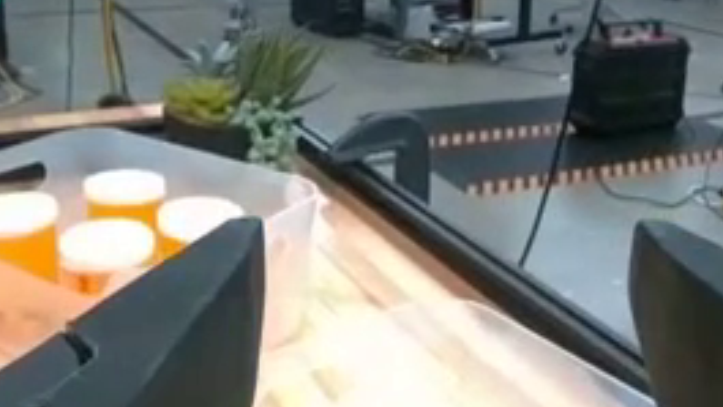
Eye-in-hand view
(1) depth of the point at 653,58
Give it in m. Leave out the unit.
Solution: 3.536
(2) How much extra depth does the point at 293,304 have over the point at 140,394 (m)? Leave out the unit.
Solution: 0.431
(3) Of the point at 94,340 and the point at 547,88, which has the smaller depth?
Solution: point at 94,340
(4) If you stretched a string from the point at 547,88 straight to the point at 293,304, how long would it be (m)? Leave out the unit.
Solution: 4.000
